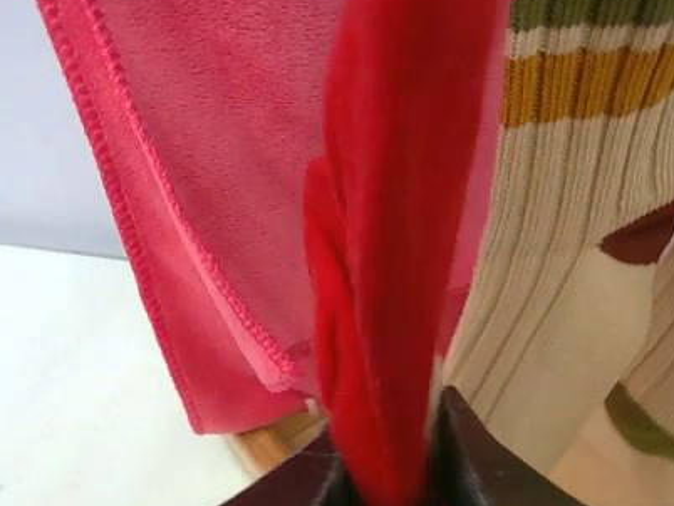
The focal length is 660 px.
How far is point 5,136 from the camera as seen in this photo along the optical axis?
0.533m

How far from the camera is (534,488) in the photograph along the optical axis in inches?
3.30

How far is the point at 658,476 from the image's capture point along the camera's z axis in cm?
31.9

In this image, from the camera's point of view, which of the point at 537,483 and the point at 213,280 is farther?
the point at 213,280

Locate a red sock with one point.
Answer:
(408, 243)

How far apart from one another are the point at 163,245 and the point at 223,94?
56mm

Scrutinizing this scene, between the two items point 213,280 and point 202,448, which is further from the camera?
point 202,448

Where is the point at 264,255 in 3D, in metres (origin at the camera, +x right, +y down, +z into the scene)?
(-0.026, 0.001, 0.247)

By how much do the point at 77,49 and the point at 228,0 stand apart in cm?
4.6

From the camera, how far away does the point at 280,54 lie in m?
0.223

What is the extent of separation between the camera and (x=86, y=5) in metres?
0.191

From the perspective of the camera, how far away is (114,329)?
479 mm

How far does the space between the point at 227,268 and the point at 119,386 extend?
23.8cm

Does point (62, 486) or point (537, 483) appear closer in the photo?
point (537, 483)

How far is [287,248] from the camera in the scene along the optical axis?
254 millimetres

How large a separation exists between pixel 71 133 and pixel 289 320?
1.069 feet

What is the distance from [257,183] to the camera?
0.239m

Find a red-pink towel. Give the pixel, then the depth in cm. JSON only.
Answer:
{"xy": [181, 126], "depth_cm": 21.6}

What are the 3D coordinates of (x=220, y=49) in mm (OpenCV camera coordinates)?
(-36, -63, 216)
